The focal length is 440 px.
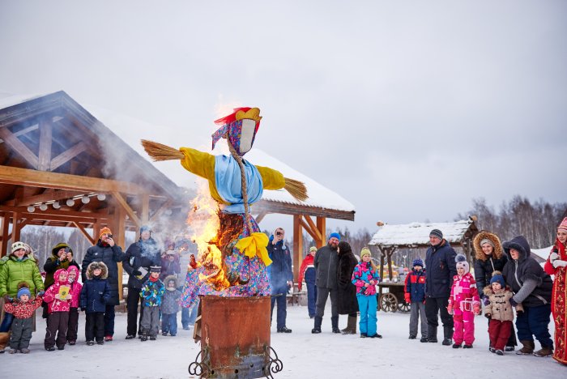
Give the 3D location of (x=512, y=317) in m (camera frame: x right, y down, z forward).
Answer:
(3.11, 1.75, 5.97)

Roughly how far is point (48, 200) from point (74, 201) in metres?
1.63

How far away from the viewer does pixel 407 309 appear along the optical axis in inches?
519

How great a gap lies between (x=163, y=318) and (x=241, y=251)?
488 cm

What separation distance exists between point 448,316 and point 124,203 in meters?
6.98

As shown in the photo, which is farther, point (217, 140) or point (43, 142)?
point (43, 142)

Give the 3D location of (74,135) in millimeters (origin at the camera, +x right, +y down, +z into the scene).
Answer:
(-4432, -1145, 9328)

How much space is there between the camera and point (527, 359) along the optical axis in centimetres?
556

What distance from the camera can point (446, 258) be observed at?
6980mm

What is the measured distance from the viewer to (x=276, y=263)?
8.38m

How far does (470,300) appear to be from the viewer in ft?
21.5

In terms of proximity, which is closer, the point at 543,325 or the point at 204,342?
the point at 204,342

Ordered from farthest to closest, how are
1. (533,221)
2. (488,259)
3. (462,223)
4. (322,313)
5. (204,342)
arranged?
1. (533,221)
2. (462,223)
3. (322,313)
4. (488,259)
5. (204,342)

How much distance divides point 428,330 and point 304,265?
661 cm

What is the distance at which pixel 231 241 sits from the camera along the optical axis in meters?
3.65

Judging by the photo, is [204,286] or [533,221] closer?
[204,286]

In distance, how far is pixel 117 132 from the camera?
1215 centimetres

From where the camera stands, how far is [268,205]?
1279 cm

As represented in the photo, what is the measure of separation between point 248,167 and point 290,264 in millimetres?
5071

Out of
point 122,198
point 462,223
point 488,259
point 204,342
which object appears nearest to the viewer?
point 204,342

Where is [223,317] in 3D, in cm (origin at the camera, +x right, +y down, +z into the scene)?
(-47, 99, 340)

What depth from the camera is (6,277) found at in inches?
243

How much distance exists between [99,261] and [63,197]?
202 inches
